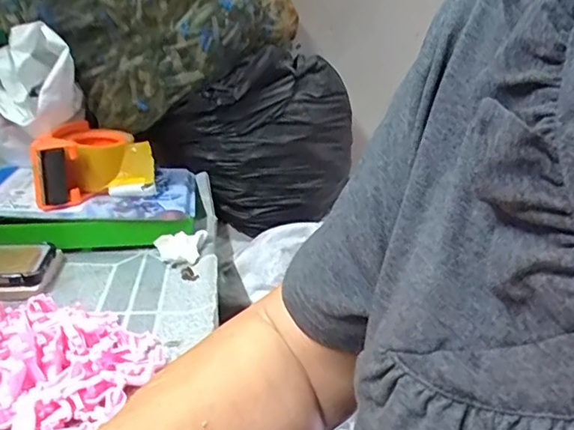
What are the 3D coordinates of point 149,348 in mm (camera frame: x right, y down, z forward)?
(-114, 111, 464)

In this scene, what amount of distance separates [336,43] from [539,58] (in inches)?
33.51

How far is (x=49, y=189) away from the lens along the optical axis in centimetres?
64.2

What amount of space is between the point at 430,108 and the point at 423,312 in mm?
91

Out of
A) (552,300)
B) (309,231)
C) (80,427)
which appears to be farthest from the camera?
(309,231)

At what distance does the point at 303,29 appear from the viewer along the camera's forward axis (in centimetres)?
94.5

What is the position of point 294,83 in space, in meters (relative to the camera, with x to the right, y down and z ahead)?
(0.010, -0.188, 0.803)

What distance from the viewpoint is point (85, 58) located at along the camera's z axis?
2.241ft

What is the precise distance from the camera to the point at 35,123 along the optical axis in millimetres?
630

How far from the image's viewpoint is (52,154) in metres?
0.585

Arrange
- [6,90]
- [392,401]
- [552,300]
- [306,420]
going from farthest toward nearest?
[6,90], [306,420], [392,401], [552,300]

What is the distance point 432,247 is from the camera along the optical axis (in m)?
0.232

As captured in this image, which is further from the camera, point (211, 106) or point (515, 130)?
point (211, 106)

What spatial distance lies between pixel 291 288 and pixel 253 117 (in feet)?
1.535

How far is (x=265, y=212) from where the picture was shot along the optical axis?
777 mm

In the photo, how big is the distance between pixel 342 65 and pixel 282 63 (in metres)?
0.284

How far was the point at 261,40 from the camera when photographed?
2.498 ft

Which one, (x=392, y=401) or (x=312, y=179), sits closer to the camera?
(x=392, y=401)

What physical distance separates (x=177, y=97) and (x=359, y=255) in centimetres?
48.6

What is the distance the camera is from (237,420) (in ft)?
0.897

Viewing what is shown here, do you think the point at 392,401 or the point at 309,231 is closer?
the point at 392,401

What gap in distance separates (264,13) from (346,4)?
326mm

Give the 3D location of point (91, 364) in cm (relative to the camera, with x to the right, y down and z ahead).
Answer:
(-14.4, 11.0, 41.4)
